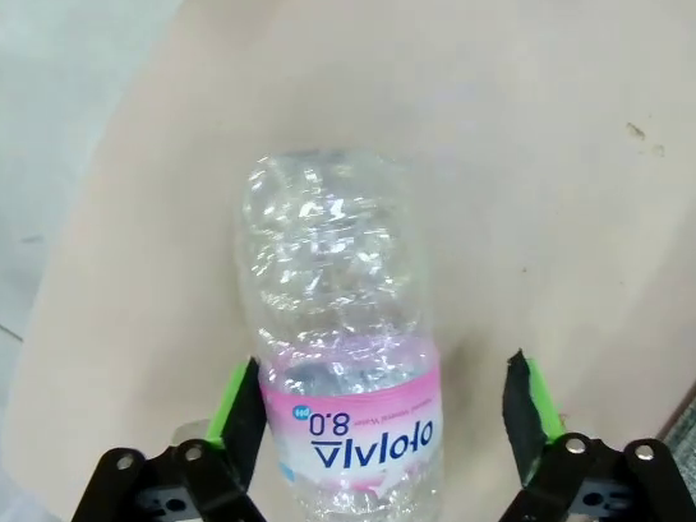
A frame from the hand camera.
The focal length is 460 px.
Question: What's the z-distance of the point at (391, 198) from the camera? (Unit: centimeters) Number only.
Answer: 12.4

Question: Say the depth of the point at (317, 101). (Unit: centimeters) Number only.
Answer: 15.2

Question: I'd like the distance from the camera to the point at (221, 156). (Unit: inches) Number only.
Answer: 6.2

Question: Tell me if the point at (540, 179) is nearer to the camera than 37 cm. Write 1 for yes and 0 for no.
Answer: 1

